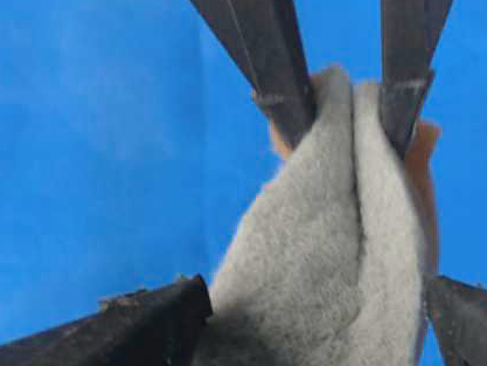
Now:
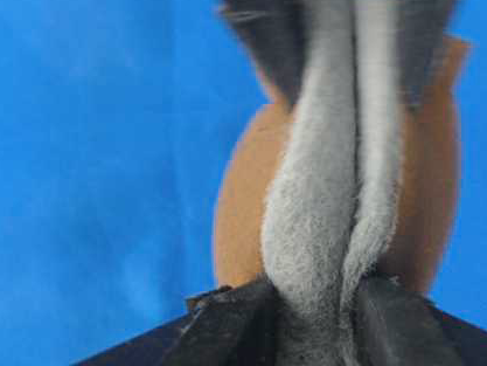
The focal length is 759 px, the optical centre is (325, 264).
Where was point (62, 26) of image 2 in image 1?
[108, 115]
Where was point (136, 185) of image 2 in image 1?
[170, 248]
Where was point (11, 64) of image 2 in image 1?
[63, 148]
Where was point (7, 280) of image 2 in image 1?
hidden
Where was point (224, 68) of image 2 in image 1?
[248, 148]
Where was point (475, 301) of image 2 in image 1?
hidden
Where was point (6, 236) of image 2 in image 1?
[56, 294]
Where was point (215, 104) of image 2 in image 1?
[240, 178]
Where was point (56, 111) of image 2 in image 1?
[102, 187]
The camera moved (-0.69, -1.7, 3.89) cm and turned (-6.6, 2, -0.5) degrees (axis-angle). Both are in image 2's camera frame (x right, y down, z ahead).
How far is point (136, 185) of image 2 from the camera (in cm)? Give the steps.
Match in image 1: (170, 248)
Lens distortion: small
Without the rotation = (170, 248) rotated by (6.6, -2, 0.5) degrees = (141, 158)
Parallax in y = 158 − 185 = -27 px
Pixels from centre = 158 − 264 = -106 px
Depth = (focal length × move down − pixels from centre × move ahead) ÷ parallax = (759 × (-1.7) − (-106) × 3.89) ÷ (-27) = (-1290.3 − (-412.34)) ÷ (-27) = -877.96 ÷ (-27) = 32.5 cm
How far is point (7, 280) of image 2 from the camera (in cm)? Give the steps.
Match in image 1: hidden, so can't triangulate
Estimated depth ≈ 31.8 cm
